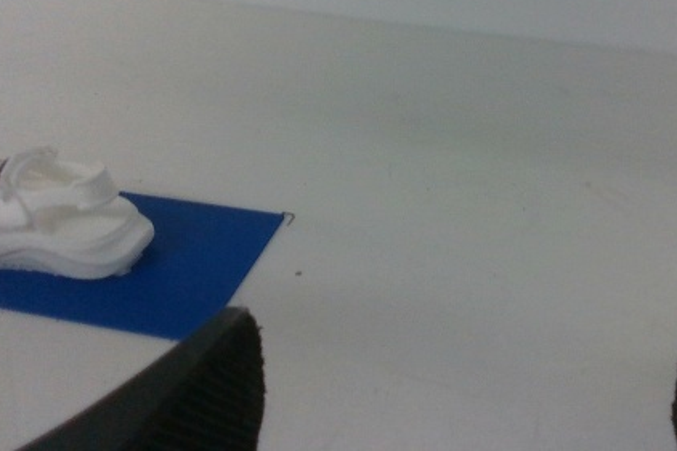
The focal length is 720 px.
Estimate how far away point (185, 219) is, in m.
0.413
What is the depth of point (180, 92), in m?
0.564
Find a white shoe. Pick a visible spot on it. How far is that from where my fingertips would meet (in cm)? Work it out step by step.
Where the fingertips would meet: at (470, 361), depth ≈ 11.9 cm
White shoe: at (31, 212), depth ≈ 34.9 cm
Ahead = object depth − fingertip depth = 34.9 − 11.9 = 23.0 cm
Right of the fingertips ≈ -19.6 cm
Down from the fingertips ≈ -1.0 cm
Distance = √(ahead² + right² + down²) = √(23.0² + (-19.6)² + (-1.0)²) = 30.2 cm
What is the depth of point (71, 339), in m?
0.335
